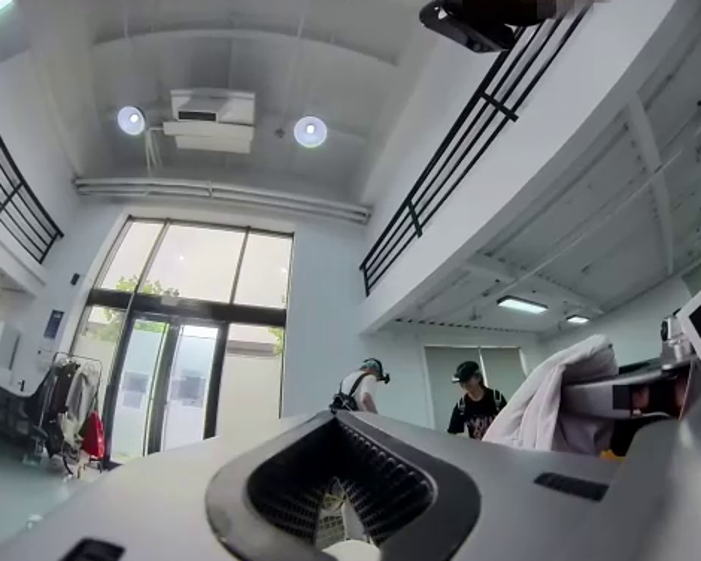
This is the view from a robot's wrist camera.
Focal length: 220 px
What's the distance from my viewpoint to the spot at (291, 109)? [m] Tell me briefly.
Depth: 3.75 m.
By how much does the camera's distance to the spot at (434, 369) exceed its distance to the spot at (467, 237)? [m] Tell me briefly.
2.06 m more distance.
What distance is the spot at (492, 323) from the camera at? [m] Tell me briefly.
4.59 m.
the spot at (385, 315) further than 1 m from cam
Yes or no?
yes
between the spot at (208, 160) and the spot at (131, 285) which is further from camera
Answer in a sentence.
That would be the spot at (208, 160).
